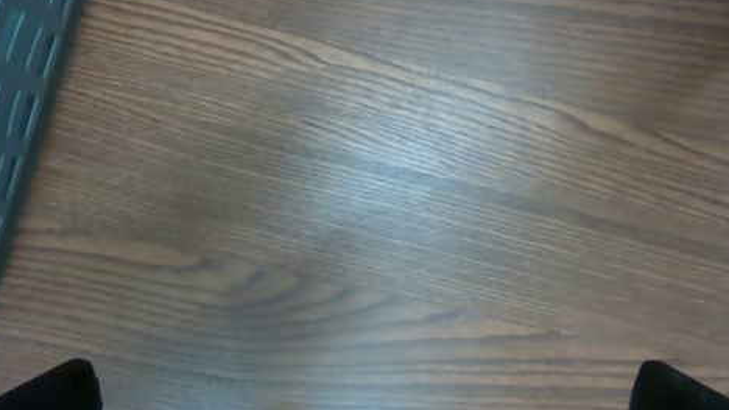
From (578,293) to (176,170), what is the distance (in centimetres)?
29.9

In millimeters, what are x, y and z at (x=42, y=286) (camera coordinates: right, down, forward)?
(-215, 54, 332)

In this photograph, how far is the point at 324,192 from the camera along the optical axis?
13.75 inches

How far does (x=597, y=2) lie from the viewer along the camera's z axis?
36.6 centimetres

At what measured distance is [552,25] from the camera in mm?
363

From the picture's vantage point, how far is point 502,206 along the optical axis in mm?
363

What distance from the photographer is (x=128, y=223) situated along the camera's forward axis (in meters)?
0.336

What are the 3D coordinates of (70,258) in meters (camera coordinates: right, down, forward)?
(-0.196, 0.035, 0.333)

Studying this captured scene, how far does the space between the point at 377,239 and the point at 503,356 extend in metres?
0.126

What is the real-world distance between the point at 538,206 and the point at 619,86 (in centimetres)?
10.6

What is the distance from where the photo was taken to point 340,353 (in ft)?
1.162

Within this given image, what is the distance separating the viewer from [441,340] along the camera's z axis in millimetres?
361

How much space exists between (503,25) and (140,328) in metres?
0.327

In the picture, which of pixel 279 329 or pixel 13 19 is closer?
pixel 13 19

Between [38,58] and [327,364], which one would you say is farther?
[327,364]

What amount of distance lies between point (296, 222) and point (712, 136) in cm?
31.4

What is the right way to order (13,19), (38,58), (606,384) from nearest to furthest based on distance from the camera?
(13,19) < (38,58) < (606,384)

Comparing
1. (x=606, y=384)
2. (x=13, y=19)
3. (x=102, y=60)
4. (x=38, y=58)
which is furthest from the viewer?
(x=606, y=384)

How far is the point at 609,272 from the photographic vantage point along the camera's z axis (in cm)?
37.3

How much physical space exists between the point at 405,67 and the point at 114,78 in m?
0.196

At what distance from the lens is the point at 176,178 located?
1.111 ft

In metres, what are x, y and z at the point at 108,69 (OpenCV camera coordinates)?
(-0.170, -0.090, 0.331)

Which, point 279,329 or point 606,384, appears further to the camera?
point 606,384
